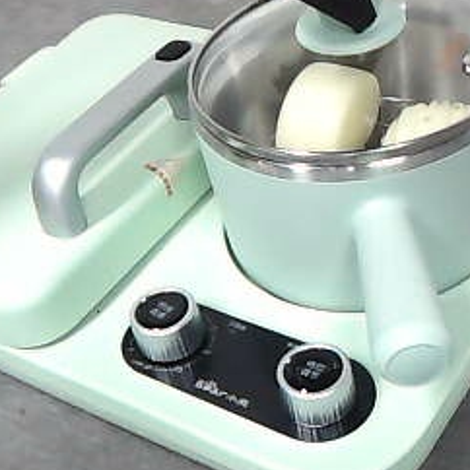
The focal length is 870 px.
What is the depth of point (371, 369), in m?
0.398
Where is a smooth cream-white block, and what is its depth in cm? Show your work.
Position in the image: (329, 111)
Opposite edges: (282, 106), (377, 106)
Size in the image = 377 - 282 = 95 px
Actual size: about 4.7 cm
Distance from the camera = focal length * actual size / size in the image = 870 * 4.7 / 95 = 43.0 cm
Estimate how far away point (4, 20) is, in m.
0.820
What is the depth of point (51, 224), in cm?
43.9
